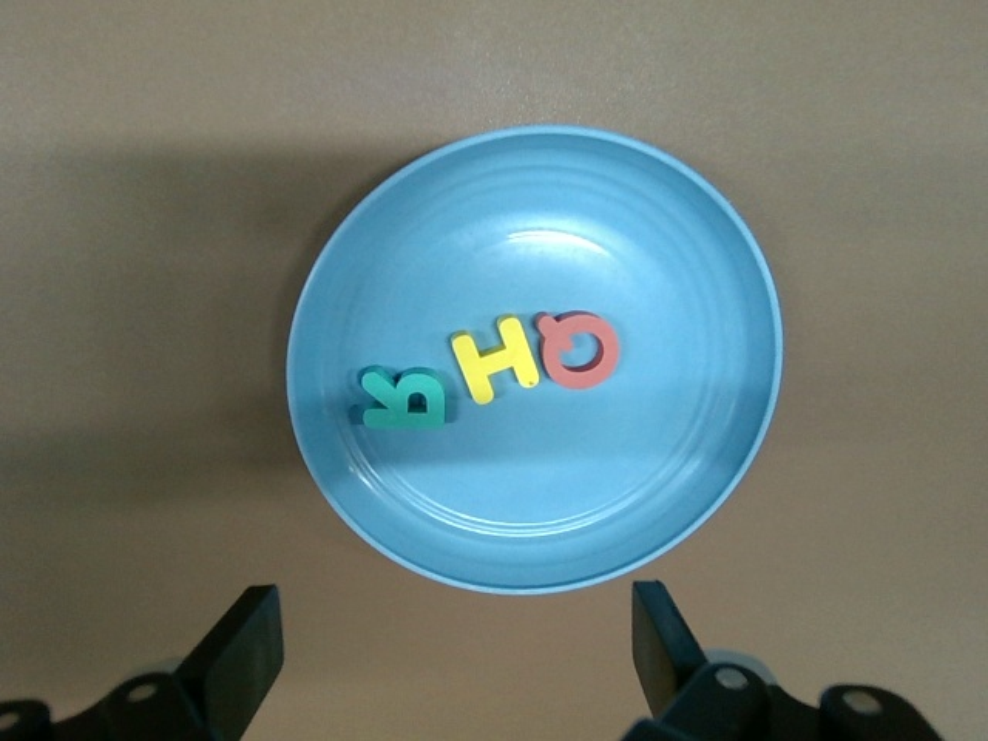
**Question:** How far do I need to slide sideways to line up with the blue plate at pixel x=534, y=510?
[a] right by 29 millimetres
[b] left by 29 millimetres
**Answer:** [a] right by 29 millimetres

**Question:** How much distance separates the camera from the blue plate at pixel x=534, y=510?
[a] 555 millimetres
[b] 277 millimetres
**Answer:** [b] 277 millimetres

